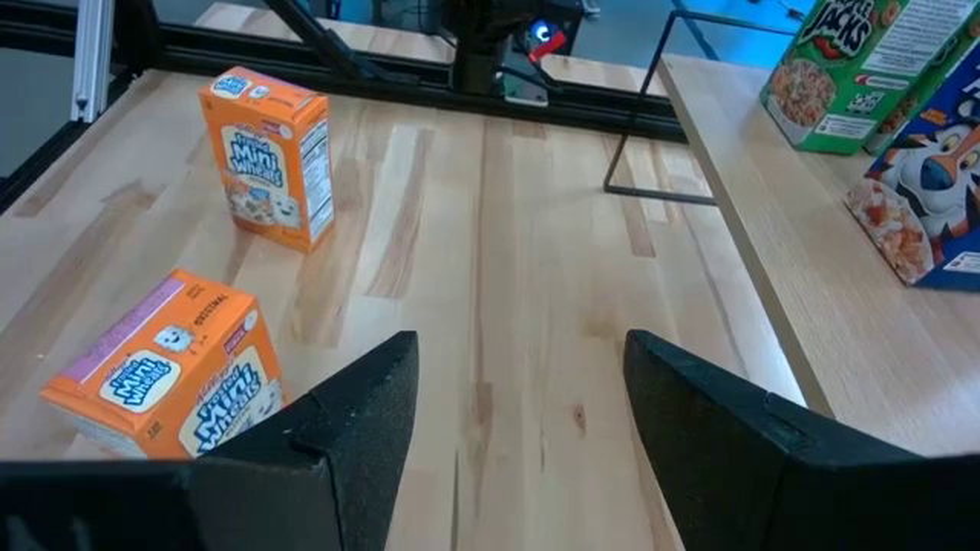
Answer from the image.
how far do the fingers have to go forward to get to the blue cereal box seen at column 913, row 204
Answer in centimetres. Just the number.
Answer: 15.9
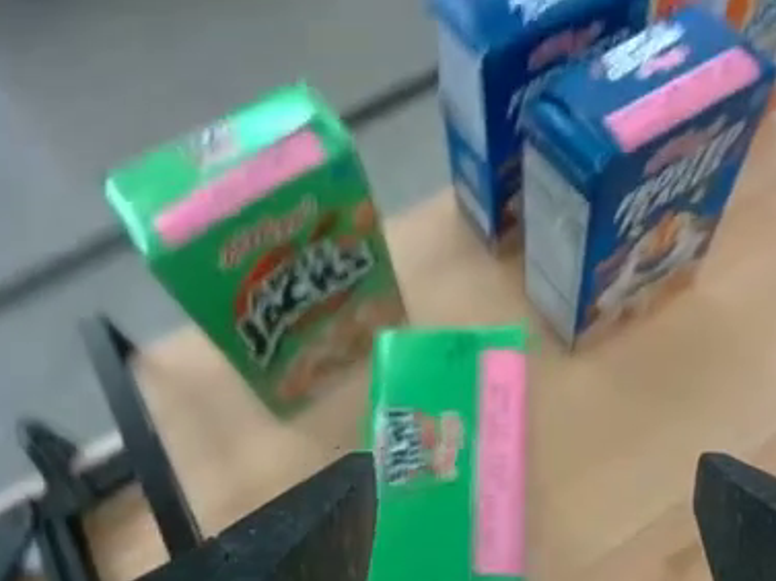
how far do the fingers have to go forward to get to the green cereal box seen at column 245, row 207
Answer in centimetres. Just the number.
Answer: 10.5
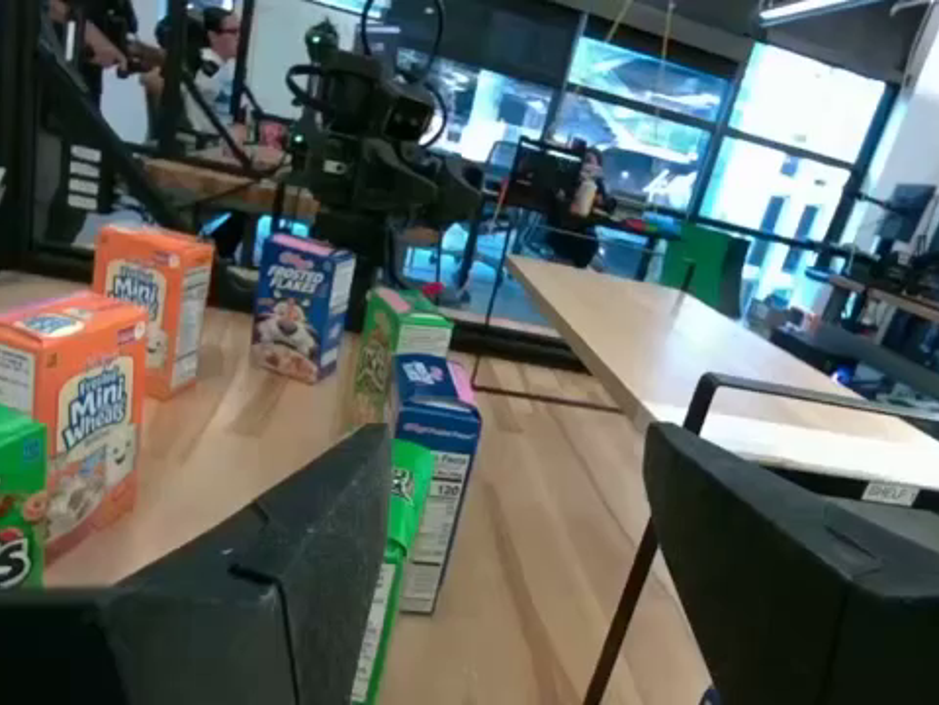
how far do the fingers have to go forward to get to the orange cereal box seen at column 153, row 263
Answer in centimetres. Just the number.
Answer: 36.3
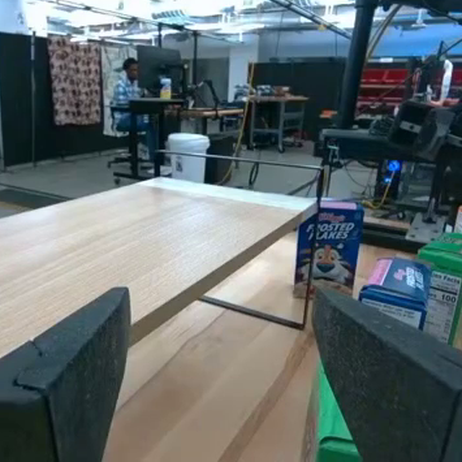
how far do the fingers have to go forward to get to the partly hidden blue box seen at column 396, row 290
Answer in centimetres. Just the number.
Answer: 15.6
